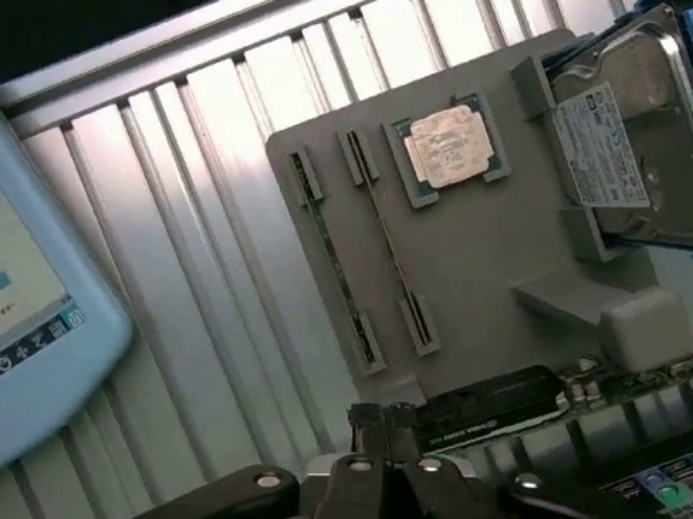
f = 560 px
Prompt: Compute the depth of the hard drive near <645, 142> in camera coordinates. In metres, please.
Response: around 0.242 metres

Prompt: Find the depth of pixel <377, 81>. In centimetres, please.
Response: around 35.2 centimetres

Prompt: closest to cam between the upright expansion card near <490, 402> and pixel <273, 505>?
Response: pixel <273, 505>

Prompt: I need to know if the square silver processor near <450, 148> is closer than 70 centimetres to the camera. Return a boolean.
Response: true

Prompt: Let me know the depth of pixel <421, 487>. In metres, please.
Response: around 0.100 metres

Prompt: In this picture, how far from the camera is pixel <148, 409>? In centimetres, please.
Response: around 36.7 centimetres

